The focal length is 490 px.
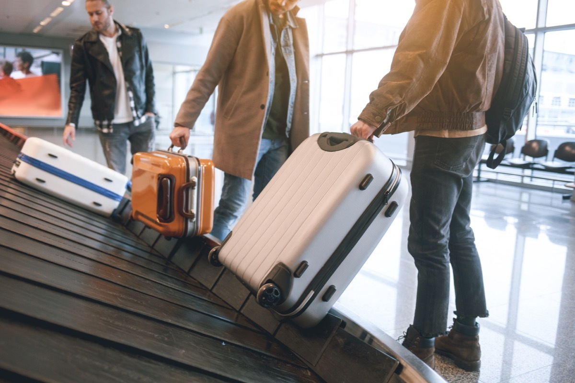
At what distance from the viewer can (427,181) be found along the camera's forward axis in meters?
1.75

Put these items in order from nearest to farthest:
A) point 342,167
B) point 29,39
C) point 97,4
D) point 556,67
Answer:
point 342,167, point 97,4, point 556,67, point 29,39

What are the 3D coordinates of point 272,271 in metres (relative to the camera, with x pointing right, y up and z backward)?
(-0.04, -0.22, -1.34)

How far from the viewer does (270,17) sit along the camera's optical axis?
98.7 inches

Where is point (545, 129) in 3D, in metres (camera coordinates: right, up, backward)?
(4.78, 1.16, -9.05)

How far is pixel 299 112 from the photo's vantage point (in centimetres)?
261

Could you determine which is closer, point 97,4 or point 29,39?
point 97,4

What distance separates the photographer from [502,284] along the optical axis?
120 inches

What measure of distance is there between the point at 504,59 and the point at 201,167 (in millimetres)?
1357

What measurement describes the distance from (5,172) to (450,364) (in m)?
2.84

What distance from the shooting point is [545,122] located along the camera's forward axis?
355 inches

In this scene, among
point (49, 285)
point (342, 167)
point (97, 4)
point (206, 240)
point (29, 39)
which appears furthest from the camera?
point (29, 39)

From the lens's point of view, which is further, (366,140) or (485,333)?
(485,333)

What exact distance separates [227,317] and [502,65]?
1333mm

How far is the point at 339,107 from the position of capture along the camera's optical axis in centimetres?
1420

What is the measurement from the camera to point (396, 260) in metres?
3.59

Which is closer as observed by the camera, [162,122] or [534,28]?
[534,28]

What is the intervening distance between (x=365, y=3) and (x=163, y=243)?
12.0m

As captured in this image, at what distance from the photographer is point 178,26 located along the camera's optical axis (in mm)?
17188

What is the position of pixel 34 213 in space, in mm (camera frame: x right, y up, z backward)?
(-1133, -100, -2193)

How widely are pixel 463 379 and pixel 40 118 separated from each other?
71.8 ft

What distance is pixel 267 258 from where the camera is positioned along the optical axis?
4.66ft

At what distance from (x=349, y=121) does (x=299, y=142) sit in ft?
37.6
